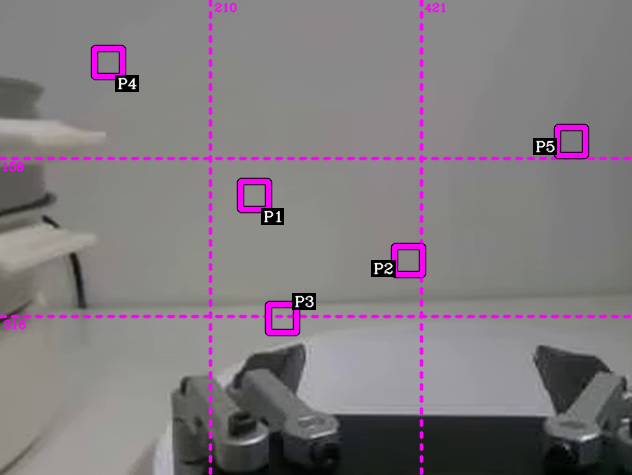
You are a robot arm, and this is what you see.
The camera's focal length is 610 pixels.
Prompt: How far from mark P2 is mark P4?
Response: 378 millimeters

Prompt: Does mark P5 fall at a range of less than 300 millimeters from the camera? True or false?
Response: false

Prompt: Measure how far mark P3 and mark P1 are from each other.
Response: 134 millimeters

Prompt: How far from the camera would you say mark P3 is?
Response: 629 millimeters

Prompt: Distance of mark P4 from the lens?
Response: 655 millimeters

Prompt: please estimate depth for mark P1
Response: 661 millimeters

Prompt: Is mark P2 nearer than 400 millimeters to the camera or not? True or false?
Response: false

